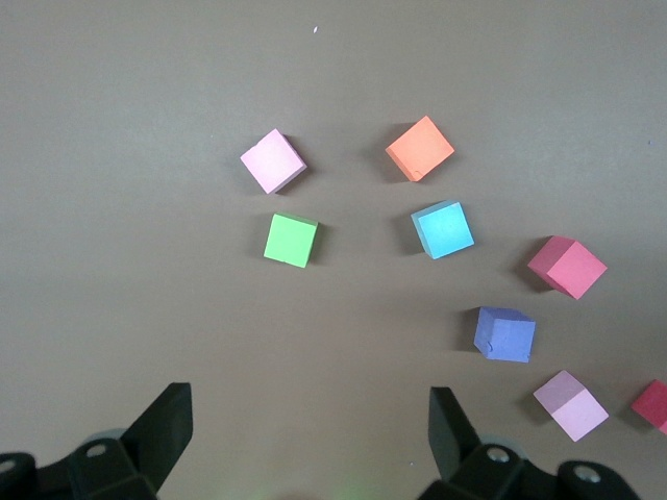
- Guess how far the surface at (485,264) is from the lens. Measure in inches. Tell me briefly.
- The estimated depth of the surface at (485,264) from the camera is 24.1in.
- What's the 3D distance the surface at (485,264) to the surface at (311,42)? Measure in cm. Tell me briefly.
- Between the surface at (485,264) and the surface at (311,42), the distance is 41.0cm.
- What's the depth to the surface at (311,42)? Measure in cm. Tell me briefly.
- Measured from the camera, the surface at (311,42) is 56.3cm away.
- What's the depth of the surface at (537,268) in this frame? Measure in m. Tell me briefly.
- The camera is separated from the surface at (537,268) by 0.581m.
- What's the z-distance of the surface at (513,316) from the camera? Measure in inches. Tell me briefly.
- The distance from the camera to the surface at (513,316) is 23.2in.
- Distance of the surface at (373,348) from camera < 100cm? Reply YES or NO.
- YES.
